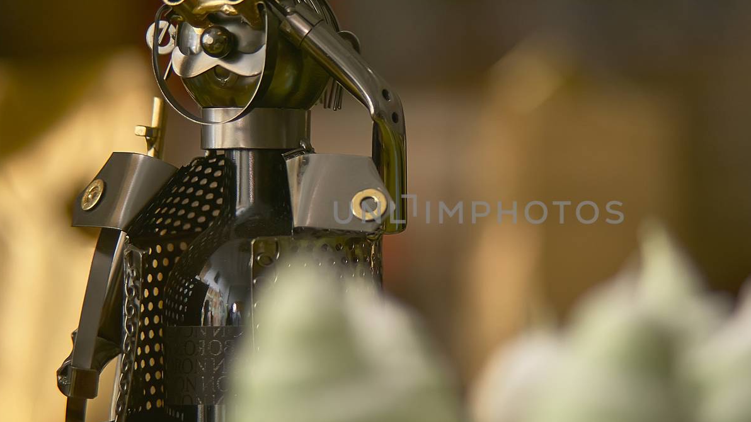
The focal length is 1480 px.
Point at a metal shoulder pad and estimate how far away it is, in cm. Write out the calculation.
Location: (338, 193)
Edges: (288, 177), (392, 210)
Size in the image = √((392 − 288)² + (210 − 177)²) = 109 px
Actual size ≈ 4.5 cm
Depth = focal length × actual size / size in the image = 1480 × 4.5 / 109 = 61.1 cm
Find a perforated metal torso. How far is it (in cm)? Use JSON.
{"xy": [205, 306], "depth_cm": 62.7}
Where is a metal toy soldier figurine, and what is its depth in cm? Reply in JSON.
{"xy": [227, 196], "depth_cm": 64.9}
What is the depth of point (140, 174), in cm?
65.7
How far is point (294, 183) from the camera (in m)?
0.631
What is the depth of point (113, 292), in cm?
67.1
